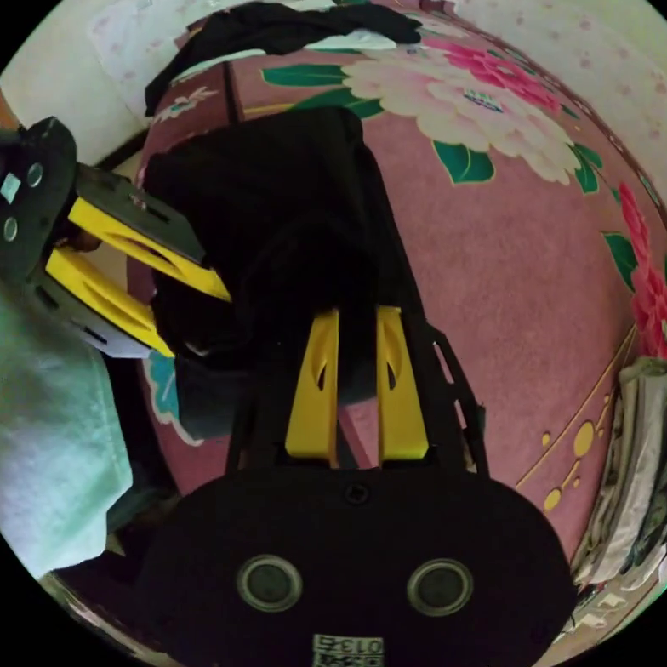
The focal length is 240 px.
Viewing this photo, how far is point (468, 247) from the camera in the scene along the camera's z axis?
29.2cm

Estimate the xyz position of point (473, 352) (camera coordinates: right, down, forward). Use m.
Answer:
(0.176, 0.027, 0.272)

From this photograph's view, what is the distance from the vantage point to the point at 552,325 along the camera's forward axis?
0.277m

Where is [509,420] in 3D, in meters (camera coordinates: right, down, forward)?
(0.234, 0.124, 0.261)

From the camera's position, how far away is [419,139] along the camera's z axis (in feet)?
1.067

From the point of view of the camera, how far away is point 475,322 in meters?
0.278

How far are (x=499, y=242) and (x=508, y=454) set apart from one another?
31.3 cm

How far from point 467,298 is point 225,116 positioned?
57.6 cm

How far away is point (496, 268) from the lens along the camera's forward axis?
0.945 feet

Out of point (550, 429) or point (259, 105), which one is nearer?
point (550, 429)

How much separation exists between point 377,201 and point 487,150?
1.053 ft

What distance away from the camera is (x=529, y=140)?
343 millimetres

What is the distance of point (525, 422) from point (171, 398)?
1.598 feet

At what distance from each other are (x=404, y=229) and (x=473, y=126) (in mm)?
374

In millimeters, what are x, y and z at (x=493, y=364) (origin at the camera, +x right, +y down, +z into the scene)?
(206, 45, 270)

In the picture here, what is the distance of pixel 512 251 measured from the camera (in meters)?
0.293

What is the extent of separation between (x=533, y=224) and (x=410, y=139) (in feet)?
0.891

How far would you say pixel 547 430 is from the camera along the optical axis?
25.7 cm

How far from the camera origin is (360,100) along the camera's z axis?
344 mm
